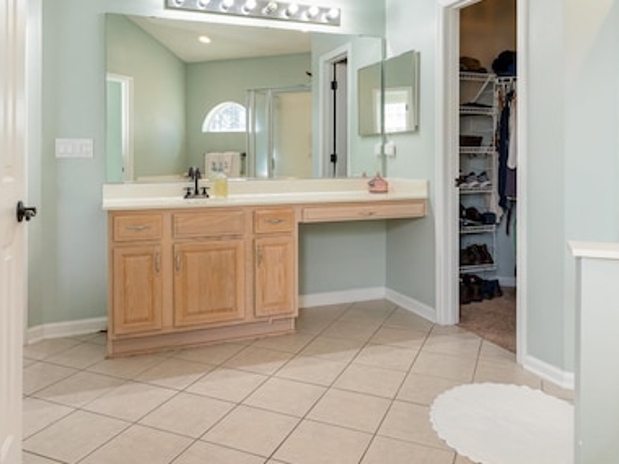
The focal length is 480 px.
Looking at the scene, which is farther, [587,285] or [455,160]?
[455,160]

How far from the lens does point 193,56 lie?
10.5 feet

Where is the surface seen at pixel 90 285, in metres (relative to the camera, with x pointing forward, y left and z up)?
(3.13, 1.40, -0.33)

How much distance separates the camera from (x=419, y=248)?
3527 millimetres

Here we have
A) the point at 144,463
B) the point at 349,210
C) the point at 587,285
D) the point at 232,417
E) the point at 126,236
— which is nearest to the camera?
the point at 587,285

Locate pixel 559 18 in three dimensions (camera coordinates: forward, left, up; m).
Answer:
(2.31, -1.23, 1.05)

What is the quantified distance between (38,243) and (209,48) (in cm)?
166

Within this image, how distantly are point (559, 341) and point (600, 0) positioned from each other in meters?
1.66

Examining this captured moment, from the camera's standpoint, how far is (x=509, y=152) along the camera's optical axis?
3938mm

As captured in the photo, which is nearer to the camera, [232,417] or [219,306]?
[232,417]

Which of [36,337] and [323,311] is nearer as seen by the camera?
[36,337]

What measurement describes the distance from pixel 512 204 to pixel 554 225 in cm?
190

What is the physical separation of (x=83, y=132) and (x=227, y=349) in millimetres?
1602

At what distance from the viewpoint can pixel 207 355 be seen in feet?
9.25

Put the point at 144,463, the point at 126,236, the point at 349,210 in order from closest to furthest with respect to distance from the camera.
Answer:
1. the point at 144,463
2. the point at 126,236
3. the point at 349,210

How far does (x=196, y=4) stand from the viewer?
10.3ft

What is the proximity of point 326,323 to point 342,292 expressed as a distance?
0.49 meters

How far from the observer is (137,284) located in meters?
2.68

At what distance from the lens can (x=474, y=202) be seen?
4.35m

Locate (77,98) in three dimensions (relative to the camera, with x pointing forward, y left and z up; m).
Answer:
(2.94, 1.45, 0.84)

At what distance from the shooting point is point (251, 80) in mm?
3394

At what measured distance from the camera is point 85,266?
310 cm

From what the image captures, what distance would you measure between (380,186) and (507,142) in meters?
1.28
